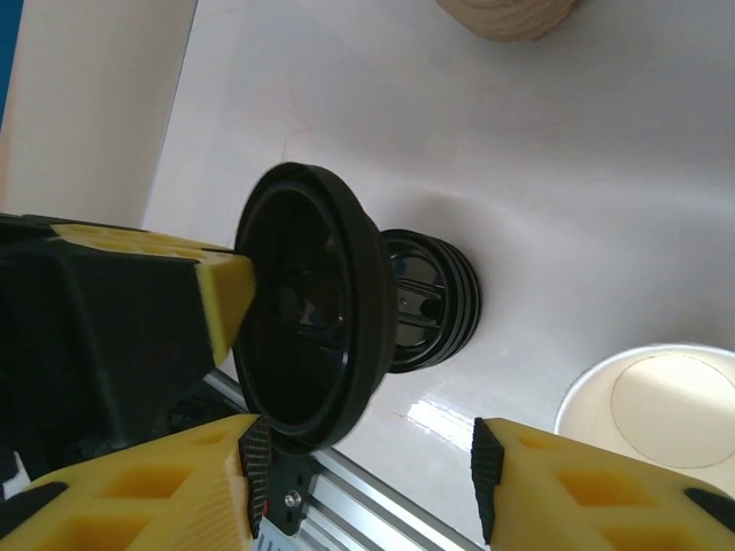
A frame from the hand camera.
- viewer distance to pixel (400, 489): 13.1 inches
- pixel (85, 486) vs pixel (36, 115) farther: pixel (36, 115)
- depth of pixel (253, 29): 17.7 inches
